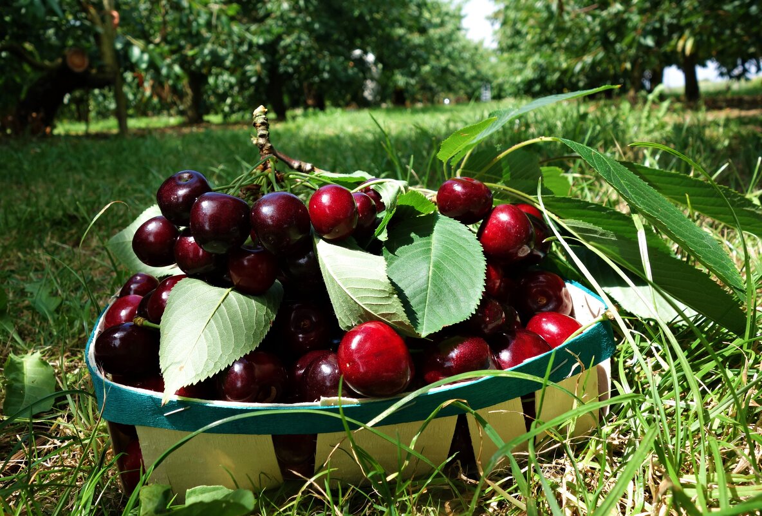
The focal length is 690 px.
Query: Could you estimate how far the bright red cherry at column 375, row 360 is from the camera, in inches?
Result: 9.3 inches
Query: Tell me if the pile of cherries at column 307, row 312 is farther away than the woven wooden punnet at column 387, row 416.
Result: yes
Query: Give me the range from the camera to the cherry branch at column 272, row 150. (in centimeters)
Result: 31.2 centimeters
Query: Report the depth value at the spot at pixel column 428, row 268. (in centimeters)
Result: 27.6 centimeters
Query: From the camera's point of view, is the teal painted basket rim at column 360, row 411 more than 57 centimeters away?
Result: no
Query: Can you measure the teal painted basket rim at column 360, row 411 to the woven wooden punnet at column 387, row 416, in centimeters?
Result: 1.0 centimeters
